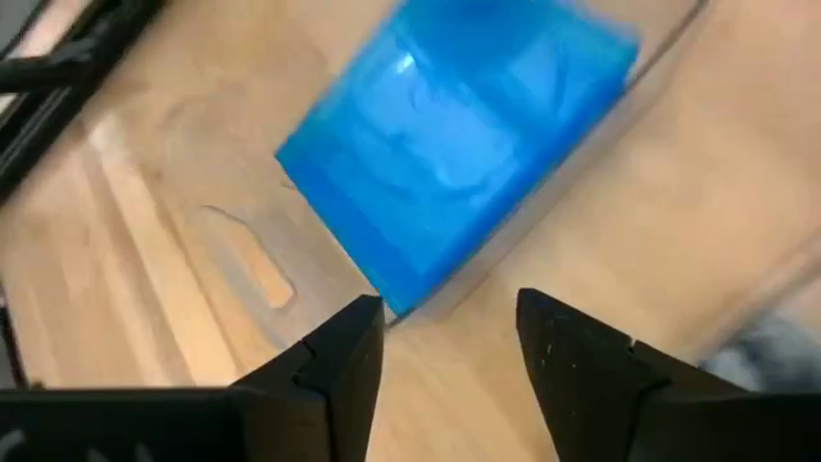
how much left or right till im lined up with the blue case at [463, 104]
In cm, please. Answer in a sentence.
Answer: The lateral move that lines the hand up with the blue case is 1.5 centimetres to the right.
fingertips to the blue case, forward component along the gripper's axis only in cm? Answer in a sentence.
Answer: For the fingertips to be even with the blue case, the arm must advance 13.8 centimetres.
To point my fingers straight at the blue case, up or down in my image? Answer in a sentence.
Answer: From the wrist cam's viewpoint, getting the tool on the blue case means going up.
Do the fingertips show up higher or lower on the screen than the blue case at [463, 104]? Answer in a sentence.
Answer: The fingertips are lower in the picture.
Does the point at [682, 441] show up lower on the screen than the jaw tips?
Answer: Yes.
